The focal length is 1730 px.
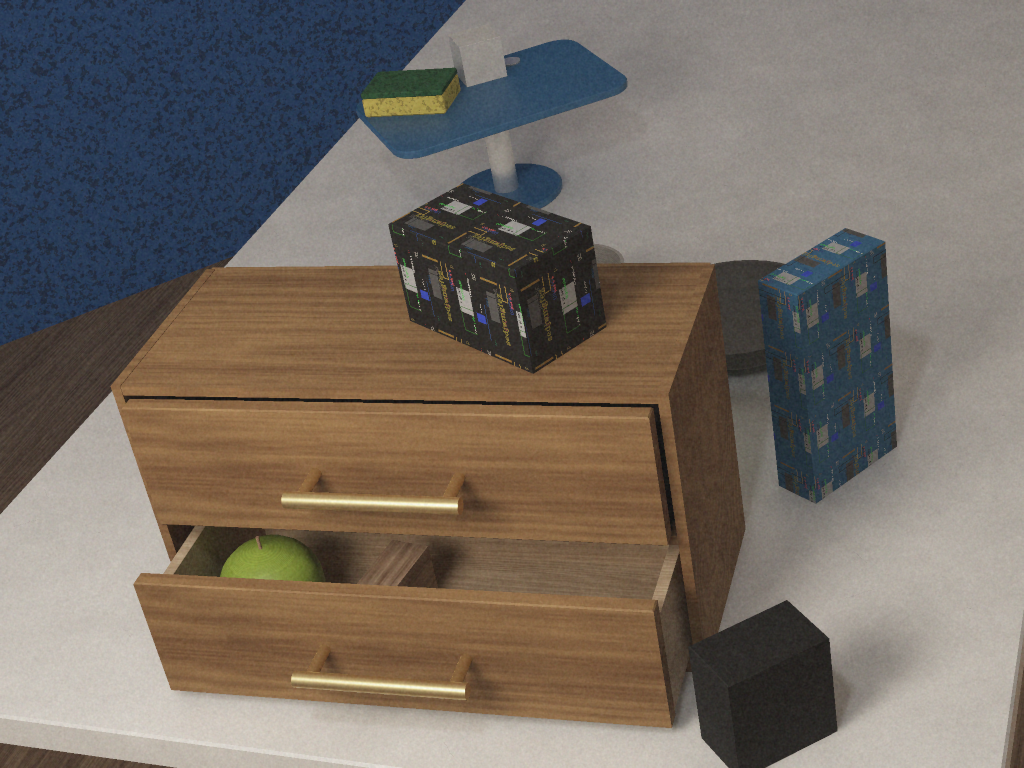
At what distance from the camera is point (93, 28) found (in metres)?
3.563

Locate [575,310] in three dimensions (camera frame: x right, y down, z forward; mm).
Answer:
(40, -46, 1089)

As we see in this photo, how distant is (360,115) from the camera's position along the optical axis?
1766 mm

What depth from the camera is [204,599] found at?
3.788 feet

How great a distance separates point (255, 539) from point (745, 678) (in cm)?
38.5

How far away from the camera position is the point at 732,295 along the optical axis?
153.3 cm

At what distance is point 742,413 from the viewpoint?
4.606 feet

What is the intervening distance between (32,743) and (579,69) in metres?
0.884

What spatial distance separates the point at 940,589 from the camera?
118.6 cm

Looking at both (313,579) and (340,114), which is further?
(340,114)

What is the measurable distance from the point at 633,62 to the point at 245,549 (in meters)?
1.032

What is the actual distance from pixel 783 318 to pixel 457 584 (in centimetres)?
30.3

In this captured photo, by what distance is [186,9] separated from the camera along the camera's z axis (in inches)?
143.35

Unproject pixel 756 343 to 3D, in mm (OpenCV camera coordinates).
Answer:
(209, -35, 1482)

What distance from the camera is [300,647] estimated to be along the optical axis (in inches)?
45.48

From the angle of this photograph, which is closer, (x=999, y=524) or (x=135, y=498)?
(x=999, y=524)

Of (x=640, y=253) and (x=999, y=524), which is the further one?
(x=640, y=253)

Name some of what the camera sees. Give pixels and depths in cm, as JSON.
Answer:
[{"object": "sponge", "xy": [411, 92], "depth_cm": 172.3}]
